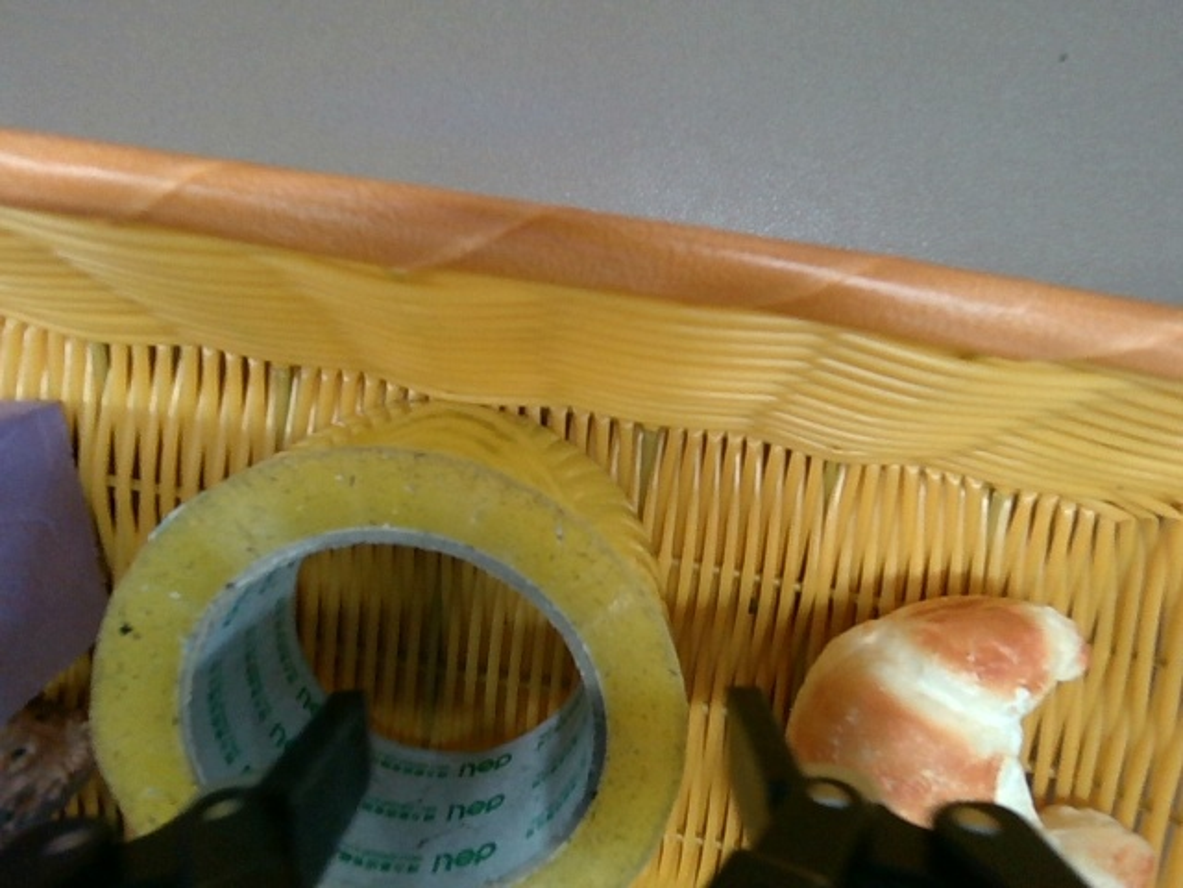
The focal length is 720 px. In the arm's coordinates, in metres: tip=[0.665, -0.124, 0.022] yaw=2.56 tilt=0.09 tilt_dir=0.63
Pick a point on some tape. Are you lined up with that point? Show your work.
Tape: pixel (381, 537)
Going straight down, the gripper lands at: (555, 664)
Error right in the picture ≈ -0.025 m
Error up in the picture ≈ 0.051 m
Picture right, in the arm's axes = (cos(yaw), sin(yaw)) = (cos(2.56), sin(2.56)) = (-0.836, 0.549)
Picture up, in the arm's axes = (-sin(yaw), cos(yaw)) = (-0.549, -0.836)
Move = error right × picture right + error up × picture up = -0.025 × (-0.836, 0.549) + 0.051 × (-0.549, -0.836) = (-0.007, -0.056) m
Goal = tip + move = (0.665, -0.124) + (-0.007, -0.056) = (0.658, -0.180) m
Length of the move = √((-0.007)² + (-0.056)²) = 0.056 m
Lined up (within 0.02 m)? 0.056 ≥ 0.02, so no
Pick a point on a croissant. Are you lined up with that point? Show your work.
Croissant: pixel (936, 692)
Going straight down, the gripper lands at: (555, 664)
Error right in the picture ≈ 0.081 m
Error up in the picture ≈ 0.012 m (as if seen from straight overhead; perspective puts the point's pixel below the landing spot)
Picture right, in the arm's axes = (cos(yaw), sin(yaw)) = (cos(2.56), sin(2.56)) = (-0.836, 0.549)
Picture up, in the arm's axes = (-sin(yaw), cos(yaw)) = (-0.549, -0.836)
Move = error right × picture right + error up × picture up = 0.081 × (-0.836, 0.549) + 0.012 × (-0.549, -0.836) = (-0.074, 0.034) m
Goal = tip + move = (0.665, -0.124) + (-0.074, 0.034) = (0.591, -0.090) m
Length of the move = √((-0.074)² + 0.034²) = 0.081 m
Lined up (within 0.02 m)? 0.081 ≥ 0.02, so no
